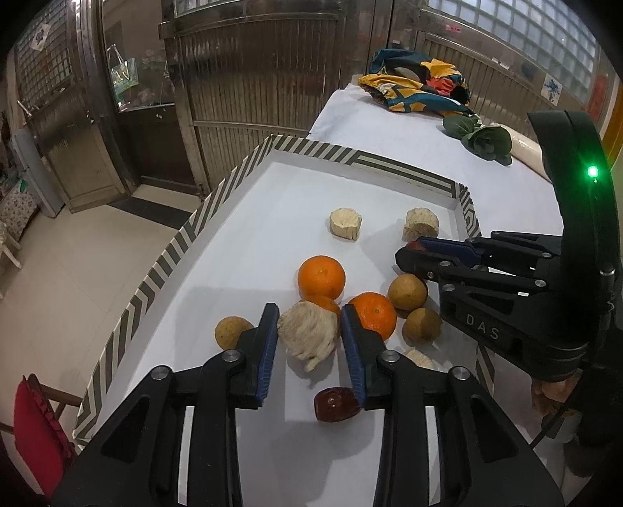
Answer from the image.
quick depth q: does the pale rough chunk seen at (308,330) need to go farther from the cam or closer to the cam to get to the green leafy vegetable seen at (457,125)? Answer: farther
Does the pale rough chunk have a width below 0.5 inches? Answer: no
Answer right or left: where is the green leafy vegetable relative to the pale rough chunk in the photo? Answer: right
